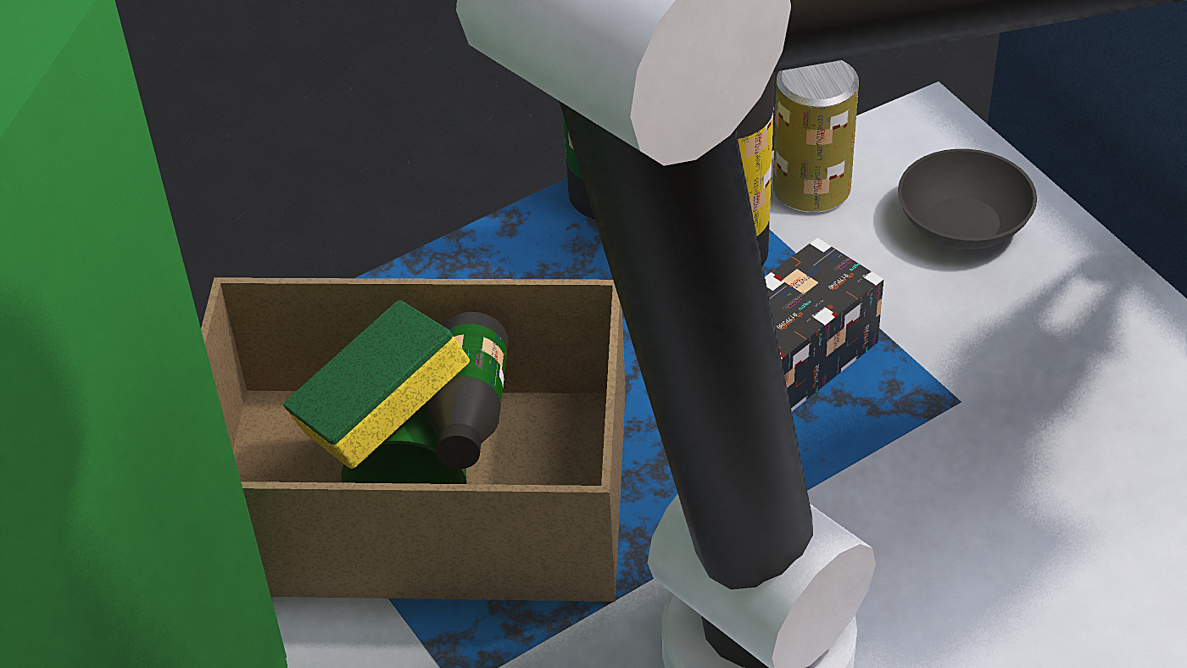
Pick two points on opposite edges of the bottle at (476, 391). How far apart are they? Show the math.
Real span: about 4.3 cm
Endpoints: (442, 387), (501, 394)
Span in the image = sqrt((501 - 442)^2 + (394 - 387)^2) = 59 px
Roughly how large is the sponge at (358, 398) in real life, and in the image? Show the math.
Real span: about 11.7 cm
Endpoints: (313, 440), (439, 325)
Span in the image = sqrt((439 - 313)^2 + (440 - 325)^2) = 171 px
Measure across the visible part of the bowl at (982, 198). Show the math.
Real span: about 11.1 cm
Endpoints: (899, 198), (1036, 198)
Span in the image = 1036 - 899 = 137 px
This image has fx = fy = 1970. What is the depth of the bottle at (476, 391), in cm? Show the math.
Depth = focal length * real span / span in the image = 1970 * 4.3 / 59 = 143.6 cm
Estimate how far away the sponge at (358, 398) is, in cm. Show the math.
Depth = focal length * real span / span in the image = 1970 * 11.7 / 171 = 134.8 cm
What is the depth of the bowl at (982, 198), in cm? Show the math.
Depth = focal length * real span / span in the image = 1970 * 11.1 / 137 = 159.6 cm
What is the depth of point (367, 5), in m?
2.882
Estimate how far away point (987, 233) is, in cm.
161.8
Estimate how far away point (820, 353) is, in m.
1.478
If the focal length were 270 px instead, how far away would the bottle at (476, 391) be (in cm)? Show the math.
Depth = focal length * real span / span in the image = 270 * 4.3 / 59 = 19.7 cm
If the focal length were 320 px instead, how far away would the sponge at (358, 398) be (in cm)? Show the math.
Depth = focal length * real span / span in the image = 320 * 11.7 / 171 = 21.9 cm
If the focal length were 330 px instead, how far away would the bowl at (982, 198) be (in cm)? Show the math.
Depth = focal length * real span / span in the image = 330 * 11.1 / 137 = 26.7 cm
